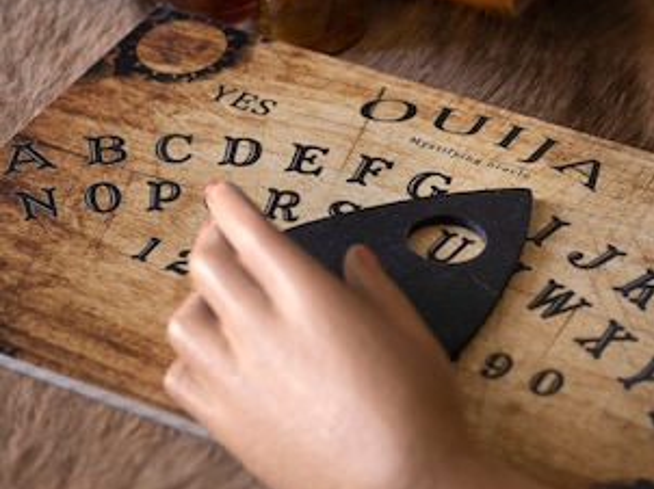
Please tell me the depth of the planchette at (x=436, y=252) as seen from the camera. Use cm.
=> 102.3cm
